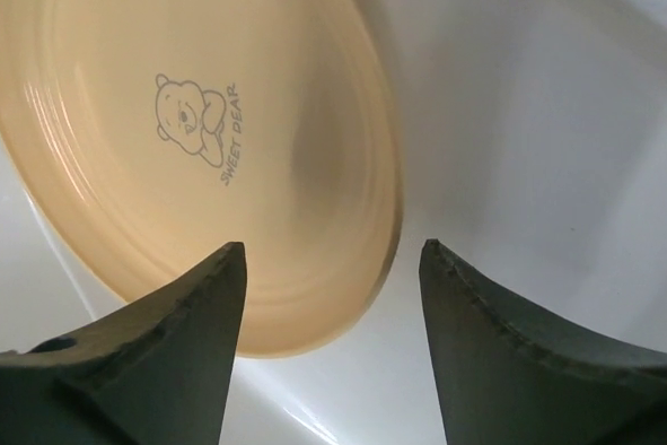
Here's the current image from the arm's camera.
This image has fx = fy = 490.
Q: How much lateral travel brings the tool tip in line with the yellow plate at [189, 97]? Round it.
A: 0.06 m left
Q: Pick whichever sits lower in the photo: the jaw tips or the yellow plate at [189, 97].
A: the jaw tips
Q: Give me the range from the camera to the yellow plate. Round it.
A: 0.19 m
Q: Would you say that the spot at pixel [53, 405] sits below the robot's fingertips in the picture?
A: yes
